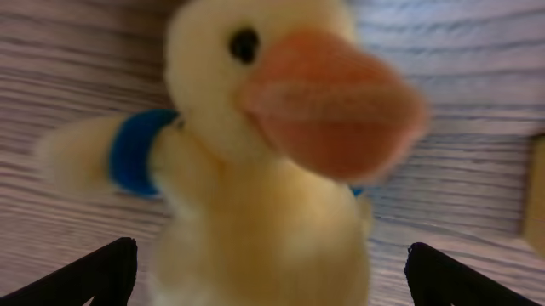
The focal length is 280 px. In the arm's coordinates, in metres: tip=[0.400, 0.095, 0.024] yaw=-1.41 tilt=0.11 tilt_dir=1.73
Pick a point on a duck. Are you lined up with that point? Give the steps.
Duck: at (272, 153)
Going straight down, the gripper lands at: (279, 194)
Gap right in the image ≈ 0.002 m
Gap up in the image ≈ 0.043 m
Image right, in the arm's axes = (cos(yaw), sin(yaw)) = (cos(-1.41), sin(-1.41)) = (0.160, -0.987)
Image up, in the arm's axes = (-sin(yaw), cos(yaw)) = (0.987, 0.160)
Move = gap right × image right + gap up × image up = 0.002 × (0.160, -0.987) + 0.043 × (0.987, 0.160) = (0.043, 0.005) m
New position = tip + move = (0.400, 0.095) + (0.043, 0.005) = (0.443, 0.100) m
Length of the move = √(0.043² + 0.005²) = 0.043 m
Lined up (within 0.02 m)? 0.043 ≥ 0.02, so no
